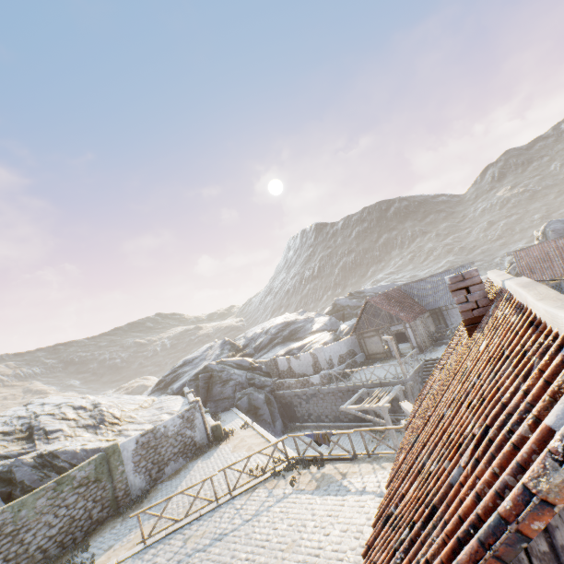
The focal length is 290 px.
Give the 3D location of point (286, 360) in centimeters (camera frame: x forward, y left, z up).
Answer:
(2960, -44, -797)

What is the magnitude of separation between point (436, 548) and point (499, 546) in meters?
0.75

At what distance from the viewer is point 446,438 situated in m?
3.25

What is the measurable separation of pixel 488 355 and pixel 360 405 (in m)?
17.4

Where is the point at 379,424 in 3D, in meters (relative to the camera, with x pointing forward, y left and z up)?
(21.48, -7.10, -10.43)

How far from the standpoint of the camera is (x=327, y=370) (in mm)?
25905

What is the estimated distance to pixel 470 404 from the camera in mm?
3123

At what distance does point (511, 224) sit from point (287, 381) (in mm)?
80976

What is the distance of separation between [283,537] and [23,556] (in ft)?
36.7

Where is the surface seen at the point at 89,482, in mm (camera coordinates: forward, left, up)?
(14577, 9379, -9834)

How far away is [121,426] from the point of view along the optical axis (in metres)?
22.7

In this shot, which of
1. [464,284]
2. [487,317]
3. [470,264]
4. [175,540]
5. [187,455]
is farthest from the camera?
[470,264]

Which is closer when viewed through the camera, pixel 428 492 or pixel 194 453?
pixel 428 492

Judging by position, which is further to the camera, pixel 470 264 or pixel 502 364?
pixel 470 264

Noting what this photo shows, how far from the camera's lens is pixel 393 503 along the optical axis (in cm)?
420

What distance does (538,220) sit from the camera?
7127 centimetres

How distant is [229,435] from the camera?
68.1ft

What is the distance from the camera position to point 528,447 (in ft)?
5.18

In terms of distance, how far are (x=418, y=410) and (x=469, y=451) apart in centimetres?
540

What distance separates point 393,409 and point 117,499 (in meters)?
17.6

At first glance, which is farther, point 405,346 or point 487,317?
point 405,346

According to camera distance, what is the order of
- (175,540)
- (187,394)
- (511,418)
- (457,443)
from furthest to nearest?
(187,394)
(175,540)
(457,443)
(511,418)

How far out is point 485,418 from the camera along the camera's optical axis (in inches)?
97.4
